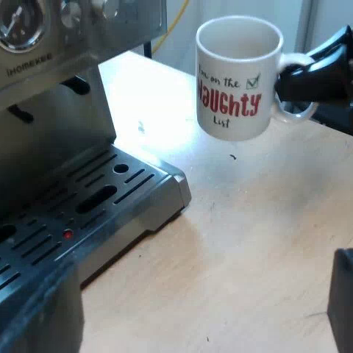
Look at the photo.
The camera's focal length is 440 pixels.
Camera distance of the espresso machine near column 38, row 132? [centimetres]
49.0

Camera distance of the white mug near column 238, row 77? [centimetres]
39.1

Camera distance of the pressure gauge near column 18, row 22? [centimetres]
31.1

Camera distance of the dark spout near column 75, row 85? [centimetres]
43.8

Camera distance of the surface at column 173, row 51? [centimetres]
173.9

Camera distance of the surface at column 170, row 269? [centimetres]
49.4

